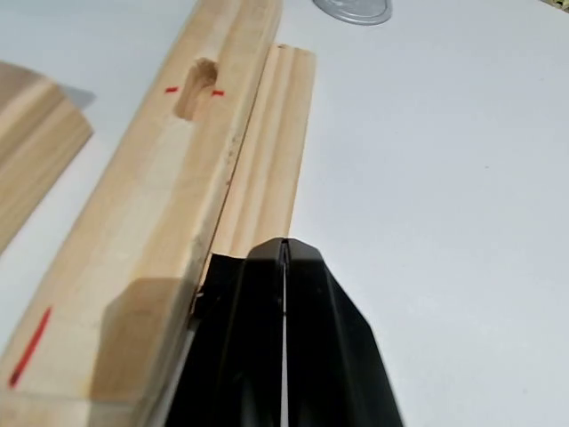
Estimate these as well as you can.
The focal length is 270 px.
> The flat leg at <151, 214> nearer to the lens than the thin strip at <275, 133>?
Yep.
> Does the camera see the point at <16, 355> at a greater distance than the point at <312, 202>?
Nope.
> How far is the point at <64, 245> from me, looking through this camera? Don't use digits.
Eight centimetres.
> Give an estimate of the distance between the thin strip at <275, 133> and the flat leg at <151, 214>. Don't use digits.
Seven centimetres.
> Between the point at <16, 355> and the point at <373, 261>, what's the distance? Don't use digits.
Twelve centimetres.
